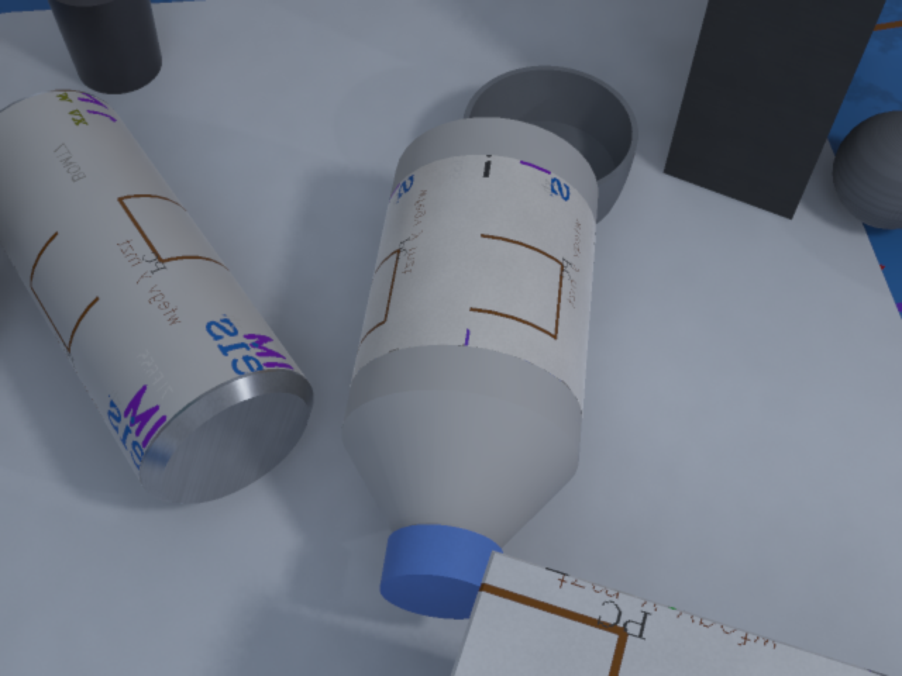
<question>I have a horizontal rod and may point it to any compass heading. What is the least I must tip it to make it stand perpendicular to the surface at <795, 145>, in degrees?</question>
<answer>Around 0°.</answer>
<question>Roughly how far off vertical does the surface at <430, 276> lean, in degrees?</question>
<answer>Around 66°.</answer>
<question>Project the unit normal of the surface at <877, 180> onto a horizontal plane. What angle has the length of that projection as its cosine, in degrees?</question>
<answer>Around 27°.</answer>
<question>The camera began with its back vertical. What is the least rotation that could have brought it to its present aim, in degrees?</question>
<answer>Around 57°.</answer>
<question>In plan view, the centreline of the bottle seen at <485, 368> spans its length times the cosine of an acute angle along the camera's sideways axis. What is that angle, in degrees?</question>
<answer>Around 83°.</answer>
